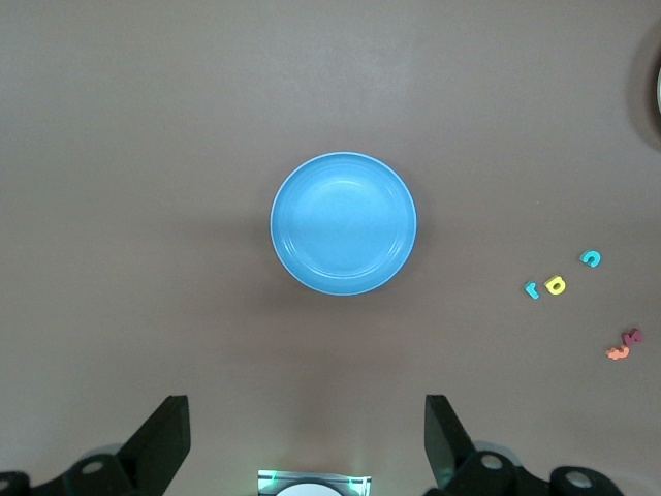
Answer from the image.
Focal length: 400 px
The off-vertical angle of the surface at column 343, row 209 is 90°.
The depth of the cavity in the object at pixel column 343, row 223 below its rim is 1.8 cm.
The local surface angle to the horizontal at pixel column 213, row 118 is 0°.
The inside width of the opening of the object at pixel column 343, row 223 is 18.5 cm.
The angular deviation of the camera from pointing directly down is 15°.
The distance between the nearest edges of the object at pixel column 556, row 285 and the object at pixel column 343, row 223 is 21.4 cm.
